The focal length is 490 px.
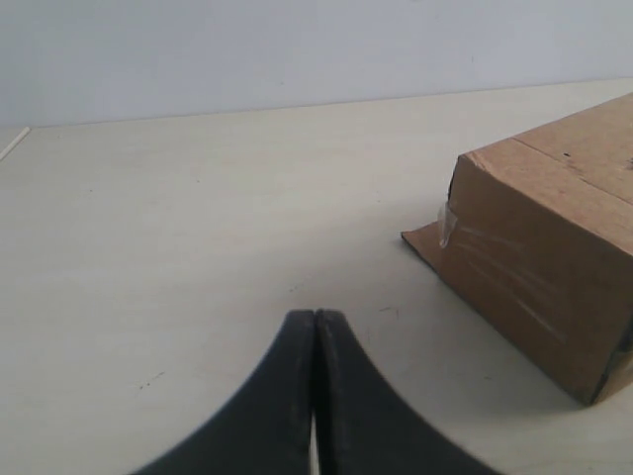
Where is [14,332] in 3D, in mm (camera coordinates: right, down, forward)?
(-220, 86, 361)

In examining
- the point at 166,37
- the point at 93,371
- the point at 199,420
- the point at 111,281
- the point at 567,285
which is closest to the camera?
the point at 567,285

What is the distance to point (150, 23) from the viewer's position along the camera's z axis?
0.593 m

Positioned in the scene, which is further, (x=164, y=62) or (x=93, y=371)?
(x=164, y=62)

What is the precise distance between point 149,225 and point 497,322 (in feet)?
1.033

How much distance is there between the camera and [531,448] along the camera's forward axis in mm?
265

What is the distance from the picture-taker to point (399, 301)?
0.359 metres

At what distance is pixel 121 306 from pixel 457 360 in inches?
9.78

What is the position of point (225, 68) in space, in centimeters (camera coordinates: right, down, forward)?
(-11.6, -19.1, 63.4)

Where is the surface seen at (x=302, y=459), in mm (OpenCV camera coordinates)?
(-2, 30, 61)

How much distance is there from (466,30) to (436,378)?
1.573ft

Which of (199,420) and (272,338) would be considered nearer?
(199,420)

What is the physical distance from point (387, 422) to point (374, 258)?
330 millimetres

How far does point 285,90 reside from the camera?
65.9 centimetres

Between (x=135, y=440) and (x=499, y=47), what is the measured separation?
1.993ft

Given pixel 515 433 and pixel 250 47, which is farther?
pixel 250 47

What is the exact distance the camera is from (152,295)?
38.3 cm

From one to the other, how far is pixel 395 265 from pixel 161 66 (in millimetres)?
421

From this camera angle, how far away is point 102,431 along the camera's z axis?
29.1 cm

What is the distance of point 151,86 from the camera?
64.3 centimetres

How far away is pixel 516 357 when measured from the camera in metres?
0.312

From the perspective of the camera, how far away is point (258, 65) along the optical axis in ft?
2.085

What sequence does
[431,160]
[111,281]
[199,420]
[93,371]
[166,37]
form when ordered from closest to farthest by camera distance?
[199,420]
[93,371]
[111,281]
[431,160]
[166,37]
